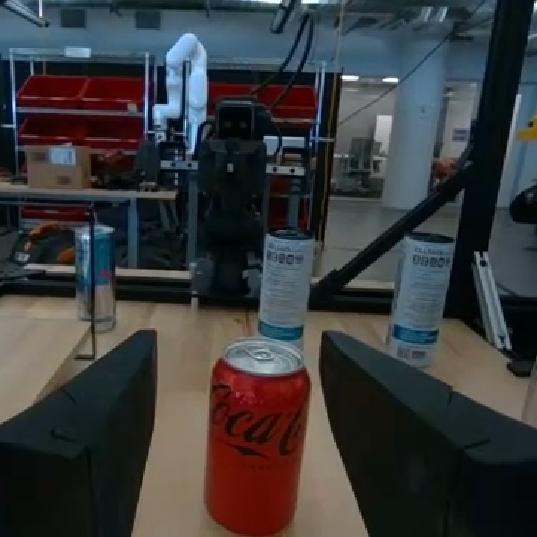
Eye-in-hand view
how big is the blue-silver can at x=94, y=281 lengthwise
140 mm
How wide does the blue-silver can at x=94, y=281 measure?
48 mm
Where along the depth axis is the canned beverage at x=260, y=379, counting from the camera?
279 mm
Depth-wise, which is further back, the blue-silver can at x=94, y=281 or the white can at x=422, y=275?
The blue-silver can
